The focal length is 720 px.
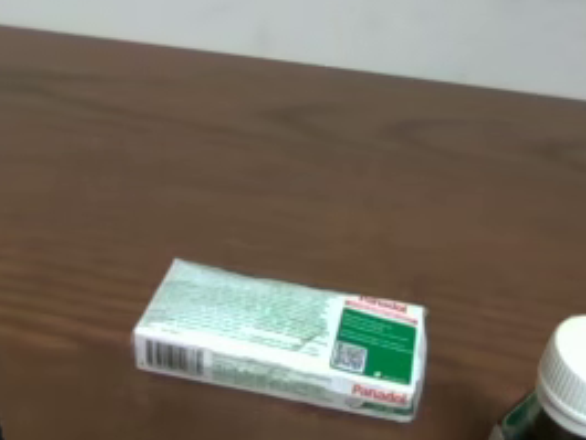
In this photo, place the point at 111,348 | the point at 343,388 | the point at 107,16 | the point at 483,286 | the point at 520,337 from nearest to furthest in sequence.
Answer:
the point at 343,388, the point at 111,348, the point at 520,337, the point at 483,286, the point at 107,16

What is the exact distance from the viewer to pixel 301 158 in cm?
49.0

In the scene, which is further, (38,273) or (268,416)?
(38,273)

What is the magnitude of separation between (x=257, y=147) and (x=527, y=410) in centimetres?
31.2

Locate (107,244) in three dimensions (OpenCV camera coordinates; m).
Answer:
(-0.100, 0.013, 0.397)

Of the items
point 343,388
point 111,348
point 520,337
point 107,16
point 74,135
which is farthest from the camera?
point 107,16

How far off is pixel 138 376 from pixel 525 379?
7.02 inches

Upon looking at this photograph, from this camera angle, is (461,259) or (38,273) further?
(461,259)

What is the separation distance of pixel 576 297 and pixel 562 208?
0.09m

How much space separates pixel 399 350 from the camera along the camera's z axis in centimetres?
30.8

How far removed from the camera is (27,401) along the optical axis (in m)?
0.31

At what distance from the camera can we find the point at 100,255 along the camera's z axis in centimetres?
38.8

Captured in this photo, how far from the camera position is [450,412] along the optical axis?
1.046ft

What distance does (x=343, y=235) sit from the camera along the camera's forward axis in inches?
16.58

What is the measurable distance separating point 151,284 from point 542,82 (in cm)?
40.1

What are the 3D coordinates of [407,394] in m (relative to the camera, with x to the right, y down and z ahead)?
(0.048, 0.071, 0.296)

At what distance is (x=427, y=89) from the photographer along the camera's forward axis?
0.60 m

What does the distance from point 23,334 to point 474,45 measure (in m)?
0.43

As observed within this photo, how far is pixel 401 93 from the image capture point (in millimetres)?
590

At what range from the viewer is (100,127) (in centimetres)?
50.1

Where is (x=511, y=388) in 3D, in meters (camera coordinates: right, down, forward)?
(0.102, 0.078, 0.333)

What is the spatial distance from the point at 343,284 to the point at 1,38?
15.71 inches

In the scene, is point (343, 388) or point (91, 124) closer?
point (343, 388)
